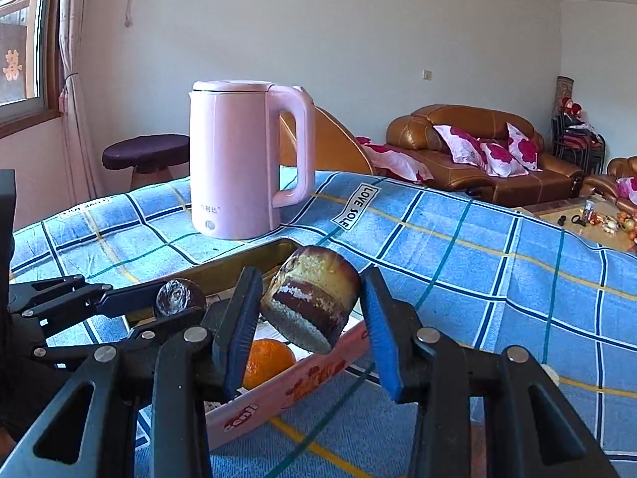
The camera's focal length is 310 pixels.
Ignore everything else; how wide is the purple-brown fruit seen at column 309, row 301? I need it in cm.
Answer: Looks like 3.0 centimeters.
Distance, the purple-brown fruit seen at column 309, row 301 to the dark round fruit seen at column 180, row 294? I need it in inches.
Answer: That's roughly 4.9 inches.
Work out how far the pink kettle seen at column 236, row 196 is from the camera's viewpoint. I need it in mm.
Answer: Depth: 410 millimeters.
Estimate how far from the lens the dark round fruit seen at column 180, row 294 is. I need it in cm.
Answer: 18.4 centimeters, roughly.
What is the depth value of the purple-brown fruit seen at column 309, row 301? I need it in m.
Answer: It's 0.097 meters away.
